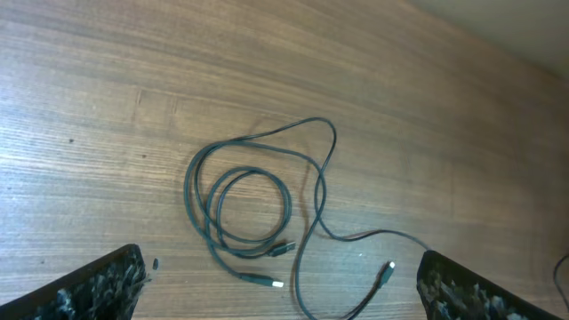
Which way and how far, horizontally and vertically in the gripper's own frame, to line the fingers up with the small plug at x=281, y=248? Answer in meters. Left by 0.004 meters / down by 0.161 meters.
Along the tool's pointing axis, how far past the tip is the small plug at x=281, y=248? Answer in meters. Approx. 0.179 meters.
